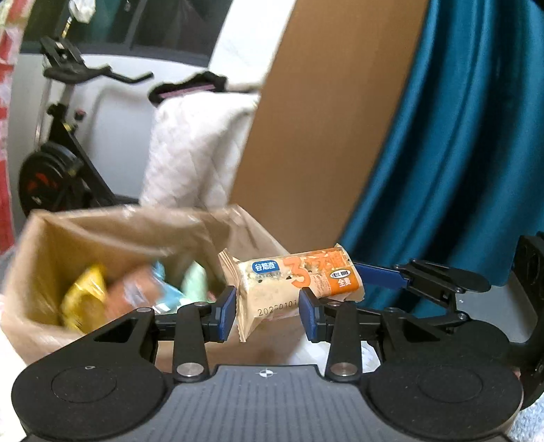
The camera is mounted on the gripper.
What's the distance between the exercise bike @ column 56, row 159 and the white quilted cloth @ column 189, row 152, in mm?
699 mm.
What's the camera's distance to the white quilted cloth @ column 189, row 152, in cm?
69.6 cm.
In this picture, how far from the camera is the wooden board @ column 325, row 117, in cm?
56.5 cm.
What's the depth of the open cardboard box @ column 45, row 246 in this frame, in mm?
229 mm.
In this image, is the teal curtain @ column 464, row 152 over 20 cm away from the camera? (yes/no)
Yes.
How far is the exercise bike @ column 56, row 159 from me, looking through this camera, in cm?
81.7 cm.
